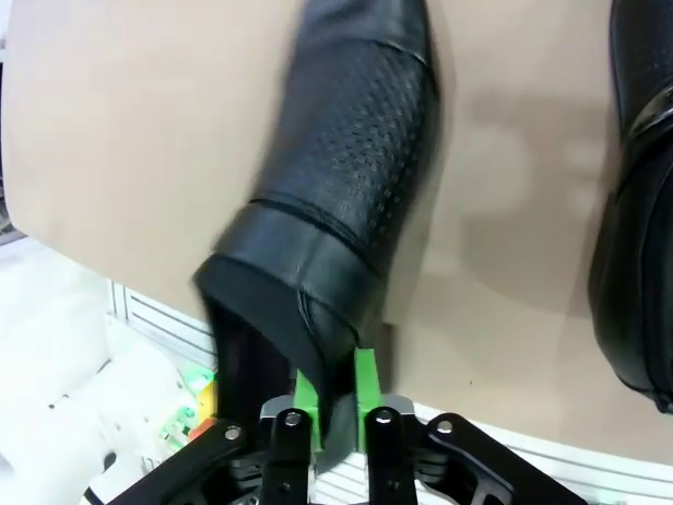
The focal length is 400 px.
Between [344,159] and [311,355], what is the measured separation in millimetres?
74

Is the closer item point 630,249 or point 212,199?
point 630,249

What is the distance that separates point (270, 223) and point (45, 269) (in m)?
1.603

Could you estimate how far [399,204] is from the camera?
0.156 meters

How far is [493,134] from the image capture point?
7.40 inches

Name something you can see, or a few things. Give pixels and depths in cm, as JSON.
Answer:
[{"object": "shoe", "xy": [354, 136], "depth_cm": 15.2}]

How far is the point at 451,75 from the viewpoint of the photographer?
0.187 meters

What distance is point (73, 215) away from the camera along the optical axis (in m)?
0.341

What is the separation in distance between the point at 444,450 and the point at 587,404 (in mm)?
183

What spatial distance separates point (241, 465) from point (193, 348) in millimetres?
482

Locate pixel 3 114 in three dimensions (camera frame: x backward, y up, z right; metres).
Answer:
(-0.362, 0.183, -0.432)

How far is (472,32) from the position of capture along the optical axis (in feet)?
0.574

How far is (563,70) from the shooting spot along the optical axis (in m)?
0.163

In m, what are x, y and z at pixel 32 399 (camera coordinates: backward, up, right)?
(-1.225, -0.606, -1.269)

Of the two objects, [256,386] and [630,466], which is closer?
[256,386]

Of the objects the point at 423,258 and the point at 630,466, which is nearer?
the point at 423,258

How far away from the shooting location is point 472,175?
0.651ft

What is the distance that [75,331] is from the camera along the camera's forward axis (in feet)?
4.783
